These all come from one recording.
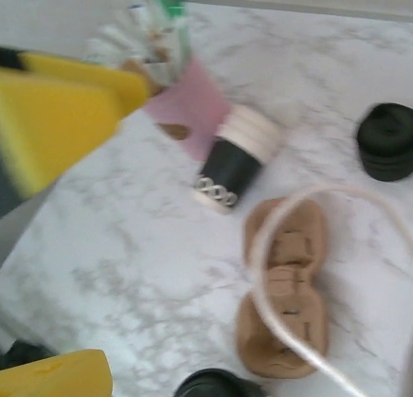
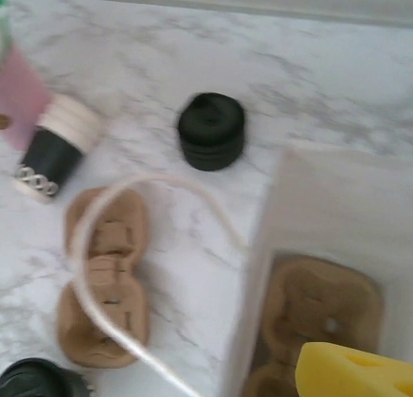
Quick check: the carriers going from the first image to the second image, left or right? left
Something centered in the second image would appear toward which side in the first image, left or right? right
